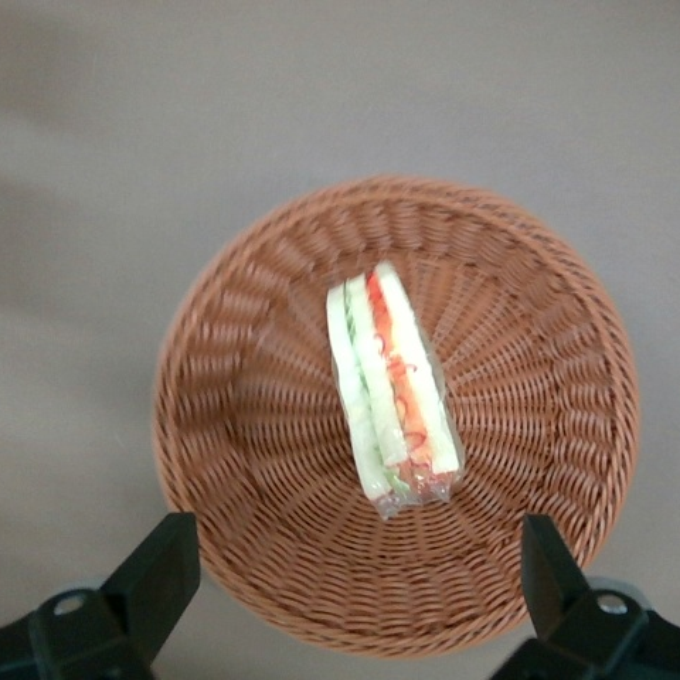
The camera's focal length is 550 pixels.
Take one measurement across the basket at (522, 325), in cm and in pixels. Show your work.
Actual size ≈ 29.2 cm
Opposite edges: (214, 576), (575, 254)
Size in the image = √((575 − 214)² + (576 − 254)²) = 484 px
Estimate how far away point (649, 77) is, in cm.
38.0
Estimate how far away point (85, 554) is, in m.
0.38
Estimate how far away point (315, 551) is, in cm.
37.3
